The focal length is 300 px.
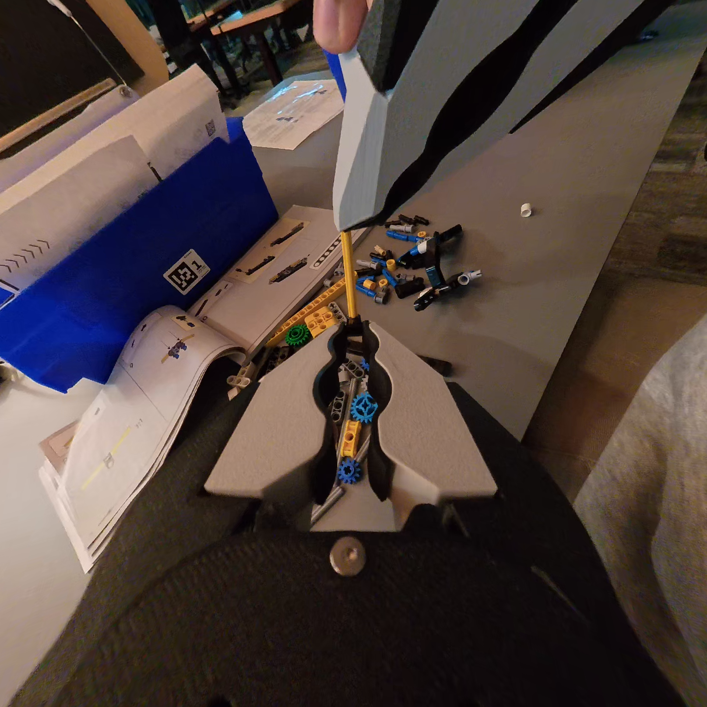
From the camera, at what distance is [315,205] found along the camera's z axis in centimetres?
36.1

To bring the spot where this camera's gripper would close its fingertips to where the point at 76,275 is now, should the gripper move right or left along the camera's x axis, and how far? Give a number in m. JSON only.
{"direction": "left", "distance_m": 0.219}

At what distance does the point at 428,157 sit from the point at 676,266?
1.248 meters

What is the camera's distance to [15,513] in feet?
0.791

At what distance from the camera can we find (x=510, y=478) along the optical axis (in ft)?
0.219

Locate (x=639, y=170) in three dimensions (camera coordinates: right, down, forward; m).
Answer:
(0.229, -0.146, 0.237)

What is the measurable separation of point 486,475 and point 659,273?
1.246 metres

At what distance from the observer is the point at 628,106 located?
0.283m

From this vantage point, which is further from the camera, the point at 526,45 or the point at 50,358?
the point at 50,358

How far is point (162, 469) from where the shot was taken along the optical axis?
0.068 meters

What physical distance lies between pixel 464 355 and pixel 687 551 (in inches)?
4.93

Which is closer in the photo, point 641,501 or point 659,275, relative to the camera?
point 641,501

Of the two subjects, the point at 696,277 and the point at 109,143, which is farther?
the point at 696,277

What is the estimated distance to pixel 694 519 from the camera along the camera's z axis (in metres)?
0.094

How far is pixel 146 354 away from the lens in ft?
0.858

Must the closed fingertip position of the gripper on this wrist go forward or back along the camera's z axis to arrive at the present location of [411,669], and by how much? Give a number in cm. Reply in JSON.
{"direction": "back", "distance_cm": 11.4}

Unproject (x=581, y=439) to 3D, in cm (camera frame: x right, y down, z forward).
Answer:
(13.0, 4.9, 17.0)

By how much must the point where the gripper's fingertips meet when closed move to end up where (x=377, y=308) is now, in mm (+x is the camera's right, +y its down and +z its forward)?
(20, -22, 90)

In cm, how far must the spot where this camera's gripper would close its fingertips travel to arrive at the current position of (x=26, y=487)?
32.3

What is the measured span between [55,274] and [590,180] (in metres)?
0.431

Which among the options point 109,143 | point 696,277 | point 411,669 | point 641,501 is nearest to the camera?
point 411,669

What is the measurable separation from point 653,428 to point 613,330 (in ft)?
0.311

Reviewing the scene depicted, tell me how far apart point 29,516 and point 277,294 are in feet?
0.871

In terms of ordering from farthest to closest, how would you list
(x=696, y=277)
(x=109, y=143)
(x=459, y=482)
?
(x=696, y=277) → (x=109, y=143) → (x=459, y=482)

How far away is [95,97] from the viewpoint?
1.094 feet

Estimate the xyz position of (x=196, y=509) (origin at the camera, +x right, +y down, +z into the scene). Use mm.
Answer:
(-32, 32, 60)

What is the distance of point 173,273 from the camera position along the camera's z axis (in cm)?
29.5
